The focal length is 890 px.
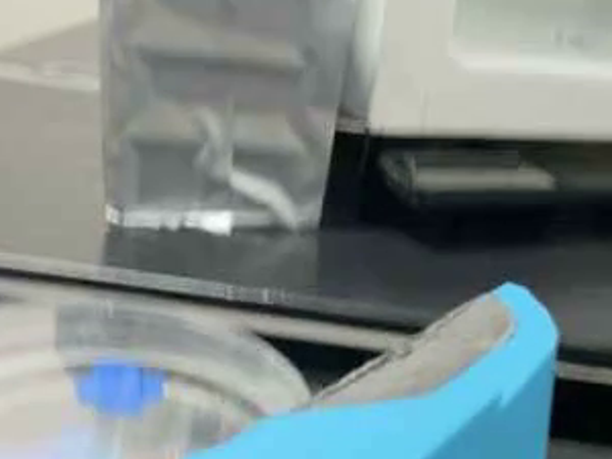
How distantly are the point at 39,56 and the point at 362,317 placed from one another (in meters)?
0.461

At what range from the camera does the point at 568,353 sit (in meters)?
0.306

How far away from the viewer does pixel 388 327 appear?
318 mm

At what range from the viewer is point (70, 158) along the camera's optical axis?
18.11 inches

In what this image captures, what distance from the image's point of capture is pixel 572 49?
0.467 metres

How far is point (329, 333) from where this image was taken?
323 millimetres

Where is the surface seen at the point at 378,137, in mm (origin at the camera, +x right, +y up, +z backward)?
(34, 43, -414)

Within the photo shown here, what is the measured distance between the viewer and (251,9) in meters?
0.351

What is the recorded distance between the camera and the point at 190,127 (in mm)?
368

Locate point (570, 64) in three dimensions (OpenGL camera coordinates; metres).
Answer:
(0.127, 0.080, -0.414)

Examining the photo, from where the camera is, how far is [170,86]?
361mm

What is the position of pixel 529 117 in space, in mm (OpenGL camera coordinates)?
(106, 54, -412)

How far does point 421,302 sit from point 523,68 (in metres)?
0.140

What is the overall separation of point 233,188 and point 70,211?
0.069 meters

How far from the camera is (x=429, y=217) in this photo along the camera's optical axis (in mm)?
411
